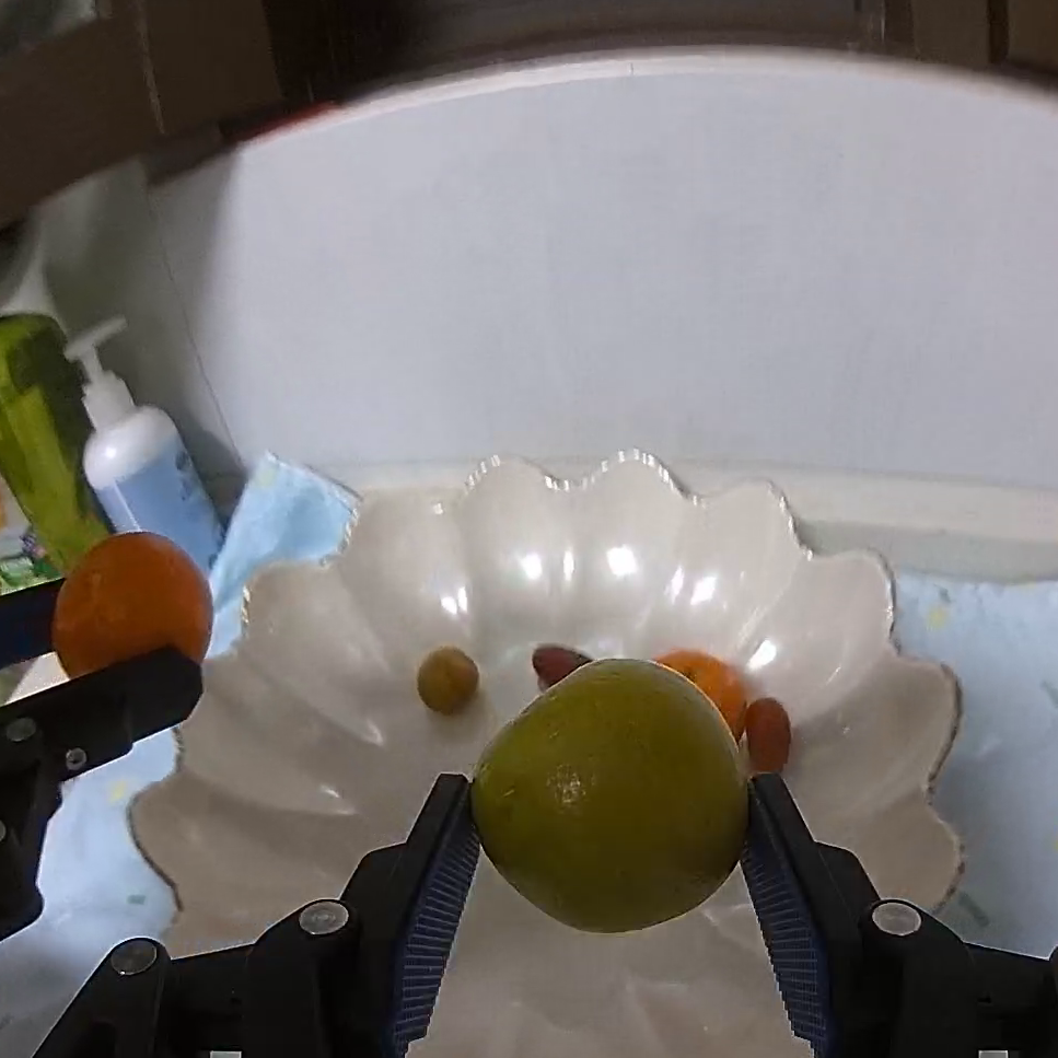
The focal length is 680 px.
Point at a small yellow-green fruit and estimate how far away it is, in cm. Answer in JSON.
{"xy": [449, 677], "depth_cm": 27.8}
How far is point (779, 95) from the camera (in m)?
0.191
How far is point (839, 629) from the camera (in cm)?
24.4
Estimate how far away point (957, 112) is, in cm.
17.7
